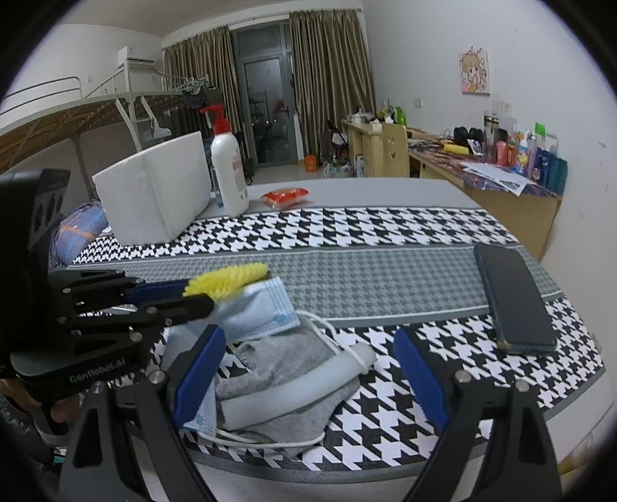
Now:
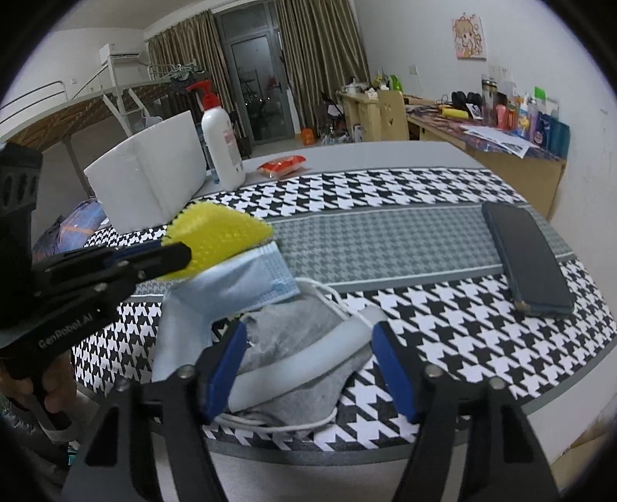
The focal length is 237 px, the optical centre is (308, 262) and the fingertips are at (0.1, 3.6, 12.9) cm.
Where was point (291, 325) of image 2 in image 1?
[287, 355]
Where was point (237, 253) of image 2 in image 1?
[244, 285]
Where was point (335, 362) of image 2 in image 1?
[326, 390]
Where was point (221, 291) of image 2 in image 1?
[226, 319]
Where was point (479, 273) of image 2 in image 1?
[465, 314]
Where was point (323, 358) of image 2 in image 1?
[315, 386]
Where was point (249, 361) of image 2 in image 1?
[246, 385]
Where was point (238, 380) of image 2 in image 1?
[234, 402]
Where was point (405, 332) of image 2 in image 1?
[391, 367]
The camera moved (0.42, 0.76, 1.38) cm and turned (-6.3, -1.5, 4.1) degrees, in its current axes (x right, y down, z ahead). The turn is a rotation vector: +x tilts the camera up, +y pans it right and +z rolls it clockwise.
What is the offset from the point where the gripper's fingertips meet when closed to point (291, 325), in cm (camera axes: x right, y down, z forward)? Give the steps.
Match in image 1: (287, 355)
Lens distortion: small
Without the rotation = (287, 355) rotated by (6.3, 1.5, -4.1) degrees = (299, 327)
Disparity in x = 299 - 291 = 8 px, too small to triangulate
Depth by eye ≈ 14.6 cm
Right of the camera = (x - centre x) * depth / focal length = (291 - 308) * 14.6 / 237 = -1.0 cm
Down from the camera = (y - centre y) * depth / focal length = (325 - 262) * 14.6 / 237 = 3.9 cm
Offset = (right, down, depth) - fingertips = (-1.0, 3.9, 14.6) - (0.1, 3.6, 12.9) = (-1.1, 0.3, 1.7) cm
Between the fingers? no
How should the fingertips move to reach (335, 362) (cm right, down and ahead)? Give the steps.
Match in image 1: (326, 390)
Lens distortion: too large to triangulate
Depth by eye ≈ 12.6 cm
Right of the camera ≈ 1.5 cm
Down from the camera ≈ 5.6 cm
Offset = (right, down, depth) - fingertips = (1.5, 5.6, 12.6) - (0.1, 3.6, 12.9) = (1.4, 2.0, -0.3) cm
Between the fingers? no
